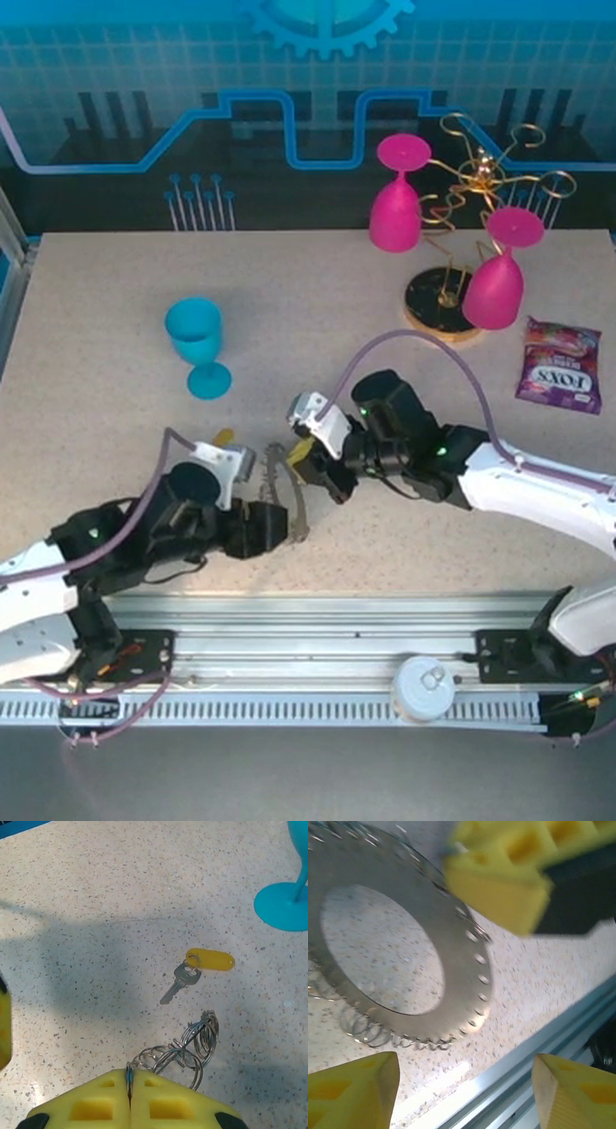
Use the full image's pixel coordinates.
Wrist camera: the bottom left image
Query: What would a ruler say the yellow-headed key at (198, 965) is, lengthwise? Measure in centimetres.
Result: I'd guess 5.0 centimetres.
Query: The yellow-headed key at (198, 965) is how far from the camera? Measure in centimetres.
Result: 27.3 centimetres.
